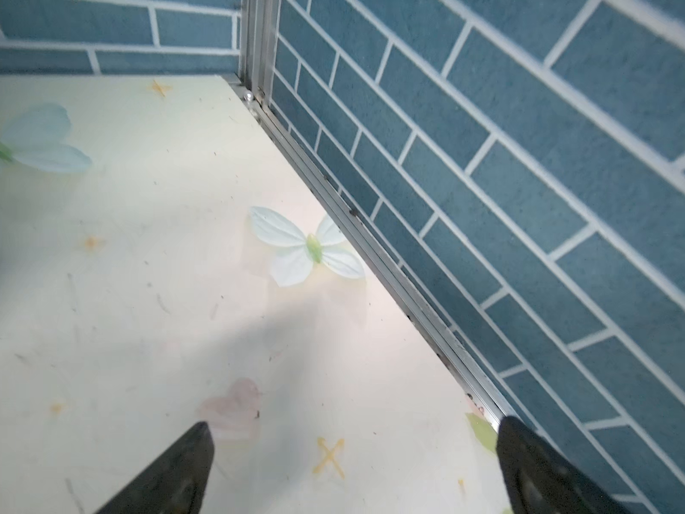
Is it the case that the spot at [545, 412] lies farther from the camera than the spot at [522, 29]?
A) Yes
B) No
A) Yes

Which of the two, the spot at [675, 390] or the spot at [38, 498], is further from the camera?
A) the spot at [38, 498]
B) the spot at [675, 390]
B) the spot at [675, 390]

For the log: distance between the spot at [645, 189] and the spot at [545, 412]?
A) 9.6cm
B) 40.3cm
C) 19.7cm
C) 19.7cm

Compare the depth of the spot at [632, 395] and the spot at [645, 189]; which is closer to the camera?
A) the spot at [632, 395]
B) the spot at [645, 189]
B) the spot at [645, 189]

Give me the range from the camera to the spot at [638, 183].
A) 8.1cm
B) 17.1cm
B) 17.1cm

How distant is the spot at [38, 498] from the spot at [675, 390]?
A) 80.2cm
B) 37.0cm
B) 37.0cm

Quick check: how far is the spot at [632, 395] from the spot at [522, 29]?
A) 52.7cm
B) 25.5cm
B) 25.5cm

